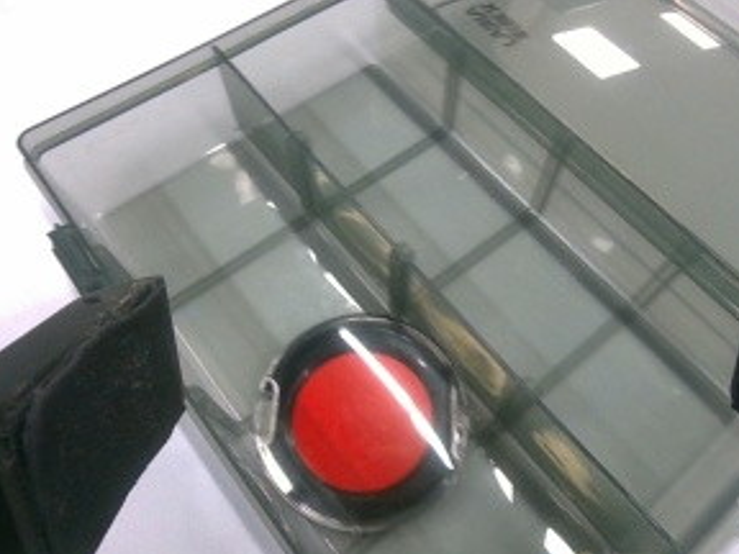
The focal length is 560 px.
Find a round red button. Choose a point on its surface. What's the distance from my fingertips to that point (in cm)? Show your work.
Where the fingertips would meet: pixel (458, 337), depth ~ 11.2 cm
Round red button: pixel (360, 442), depth ~ 15.7 cm
Ahead = object depth - fingertip depth = 15.7 - 11.2 = 4.5 cm
Right of the fingertips ~ -2.4 cm
Down from the fingertips ~ 3.2 cm
Straight-line distance = sqrt(ahead**2 + right**2 + down**2) = sqrt(4.5**2 + (-2.4)**2 + 3.2**2) = 6.0 cm
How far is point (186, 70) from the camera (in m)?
0.181
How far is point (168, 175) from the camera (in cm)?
20.5
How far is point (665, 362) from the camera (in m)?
0.180
